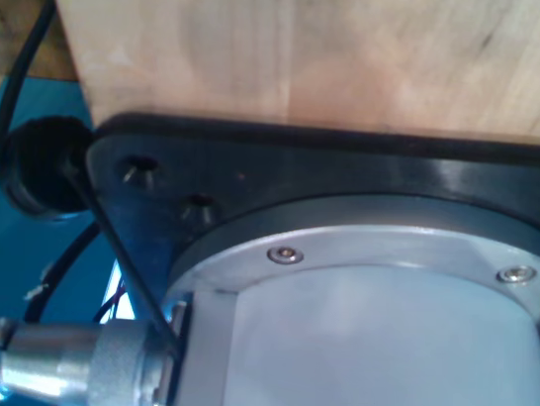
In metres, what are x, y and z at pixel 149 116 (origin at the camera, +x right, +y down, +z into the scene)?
(-0.026, -0.019, 0.132)

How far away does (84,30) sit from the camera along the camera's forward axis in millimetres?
116

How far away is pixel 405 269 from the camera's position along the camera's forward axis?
0.138m

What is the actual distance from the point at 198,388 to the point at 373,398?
0.042 m

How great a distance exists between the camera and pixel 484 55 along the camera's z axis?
0.369 ft

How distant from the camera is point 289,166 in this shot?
132 mm

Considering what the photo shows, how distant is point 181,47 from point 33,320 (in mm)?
141

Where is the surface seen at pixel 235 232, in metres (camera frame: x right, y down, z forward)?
(-0.008, 0.007, 0.138)

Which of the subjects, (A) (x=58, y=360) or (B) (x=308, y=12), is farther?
(A) (x=58, y=360)

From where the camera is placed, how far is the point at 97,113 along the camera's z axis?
0.133 m

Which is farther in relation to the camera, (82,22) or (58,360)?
(58,360)

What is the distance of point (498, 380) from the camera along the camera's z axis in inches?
5.03

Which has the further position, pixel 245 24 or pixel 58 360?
pixel 58 360

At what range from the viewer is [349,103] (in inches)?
4.89

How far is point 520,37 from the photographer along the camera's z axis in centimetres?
10.9

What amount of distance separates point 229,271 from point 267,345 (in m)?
0.023

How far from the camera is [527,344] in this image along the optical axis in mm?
143

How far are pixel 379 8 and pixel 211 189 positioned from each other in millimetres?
57

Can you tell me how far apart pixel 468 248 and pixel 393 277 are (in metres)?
0.018

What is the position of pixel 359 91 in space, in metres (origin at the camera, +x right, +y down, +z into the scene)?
(0.018, -0.023, 0.122)

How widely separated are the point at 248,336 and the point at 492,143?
0.069 metres
